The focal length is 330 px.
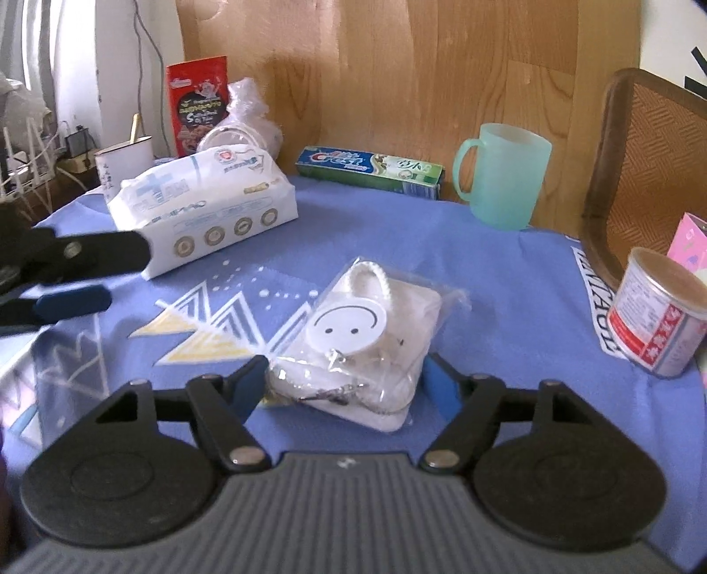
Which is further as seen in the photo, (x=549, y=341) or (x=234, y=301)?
(x=234, y=301)

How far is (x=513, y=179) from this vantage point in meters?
0.287

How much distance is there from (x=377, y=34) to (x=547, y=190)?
305 millimetres

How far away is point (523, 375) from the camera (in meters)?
0.151

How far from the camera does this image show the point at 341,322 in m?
0.145

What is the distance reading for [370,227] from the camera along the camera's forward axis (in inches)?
11.67

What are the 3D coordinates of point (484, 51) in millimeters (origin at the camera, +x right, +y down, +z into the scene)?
(171, -284, 301)

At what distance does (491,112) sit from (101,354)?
1.517 feet

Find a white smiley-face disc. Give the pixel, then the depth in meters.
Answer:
[367, 340], 0.133 meters

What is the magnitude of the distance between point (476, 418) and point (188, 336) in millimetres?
165

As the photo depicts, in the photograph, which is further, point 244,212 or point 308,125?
point 308,125

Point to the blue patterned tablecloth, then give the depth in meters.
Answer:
(508, 283), 0.222 meters

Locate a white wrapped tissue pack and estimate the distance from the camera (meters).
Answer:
[203, 203], 0.235 meters

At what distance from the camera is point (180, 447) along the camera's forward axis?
54 millimetres

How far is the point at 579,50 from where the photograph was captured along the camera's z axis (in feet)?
0.773

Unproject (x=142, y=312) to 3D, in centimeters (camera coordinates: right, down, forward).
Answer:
(-13.9, 2.0, 19.3)

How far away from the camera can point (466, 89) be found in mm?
342

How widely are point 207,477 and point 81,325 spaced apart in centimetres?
20.2

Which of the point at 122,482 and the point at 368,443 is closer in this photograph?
the point at 122,482

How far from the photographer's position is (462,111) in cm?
36.1
